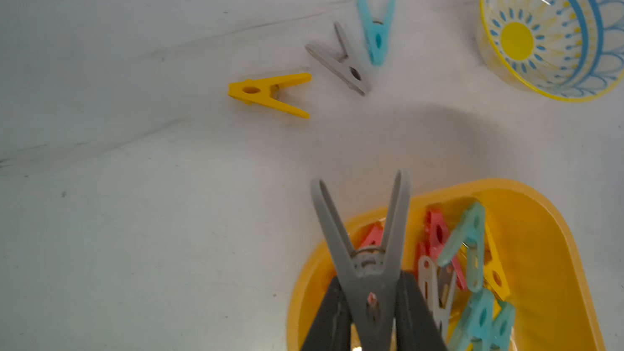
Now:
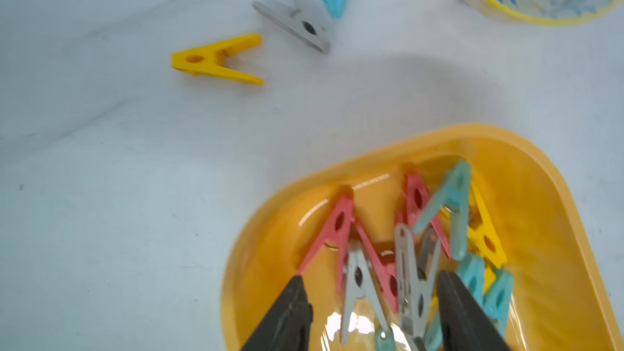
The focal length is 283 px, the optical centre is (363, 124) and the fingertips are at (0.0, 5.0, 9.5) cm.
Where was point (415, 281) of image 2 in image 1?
[436, 309]
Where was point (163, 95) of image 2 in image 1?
[216, 118]
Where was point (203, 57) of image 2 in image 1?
[259, 89]
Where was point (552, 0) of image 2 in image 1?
[556, 74]
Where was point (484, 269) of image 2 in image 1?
[493, 301]
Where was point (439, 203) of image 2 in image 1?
[460, 240]
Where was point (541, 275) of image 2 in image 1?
[539, 309]
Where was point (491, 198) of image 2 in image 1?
[500, 237]
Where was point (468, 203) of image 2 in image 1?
[483, 242]
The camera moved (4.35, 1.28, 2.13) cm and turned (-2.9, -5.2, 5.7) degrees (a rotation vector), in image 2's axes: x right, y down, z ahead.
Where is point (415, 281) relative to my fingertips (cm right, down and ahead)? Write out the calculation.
Match in image 1: (436, 309)
Lens distortion: small
Without the rotation = (436, 309) rotated by (2.9, 5.2, -5.7) degrees = (479, 285)
Disparity in x = 479 - 415 = 64 px
Pixels from centre = 479 - 363 = 116 px
Depth = (focal length × move right - pixels from centre × move ahead) / disparity = (283 × 4.35 - 116 × 2.13) / 64 = (1231.05 - 247.08) / 64 = 983.97 / 64 = 15.4 cm
Right of the camera ≈ 2.8 cm
Down from the camera ≈ 8.0 cm
From the fingertips = (right, down, depth) - fingertips = (2.8, 8.0, 15.4) - (0.0, 5.0, 9.5) = (2.8, 3.0, 5.9) cm
Between the fingers? no
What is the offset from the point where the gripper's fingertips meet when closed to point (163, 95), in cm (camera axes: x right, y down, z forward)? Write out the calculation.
Match in image 1: (216, 118)
Lens distortion: small
Without the rotation = (216, 118) rotated by (2.9, 5.2, -5.7) degrees = (246, 117)
Disparity in x = 246 - 163 = 83 px
Pixels from centre = 246 - 363 = -117 px
Depth = (focal length × move right - pixels from centre × move ahead) / disparity = (283 × 4.35 - (-117) × 2.13) / 83 = (1231.05 - (-249.21)) / 83 = 1480.26 / 83 = 17.8 cm
Right of the camera = (x - centre x) × depth / focal length = (163 - 363) × 17.8 / 283 = -12.6 cm
Down from the camera = (y - centre y) × depth / focal length = (95 - 124) × 17.8 / 283 = -1.8 cm
From the fingertips = (right, down, depth) - fingertips = (-12.6, -1.8, 17.8) - (0.0, 5.0, 9.5) = (-12.6, -6.8, 8.3) cm
Between the fingers? no
